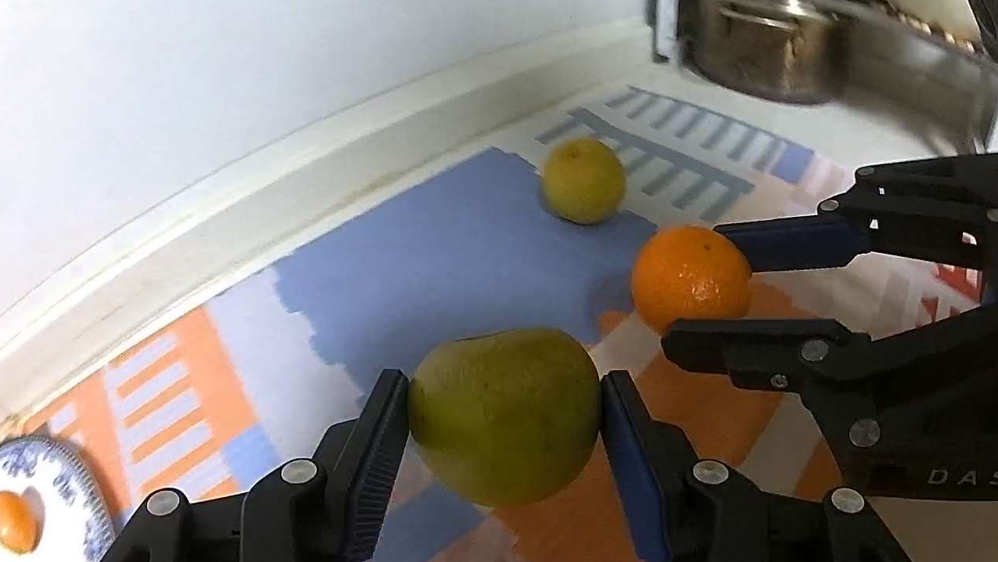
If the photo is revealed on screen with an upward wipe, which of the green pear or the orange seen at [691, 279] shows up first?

The green pear.

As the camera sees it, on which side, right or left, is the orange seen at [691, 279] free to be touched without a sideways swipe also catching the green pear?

Right.

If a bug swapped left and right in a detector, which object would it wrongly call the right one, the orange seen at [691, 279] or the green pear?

The green pear.

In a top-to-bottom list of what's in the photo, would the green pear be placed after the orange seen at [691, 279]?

Yes.

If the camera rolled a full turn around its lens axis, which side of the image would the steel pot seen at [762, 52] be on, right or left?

Right.

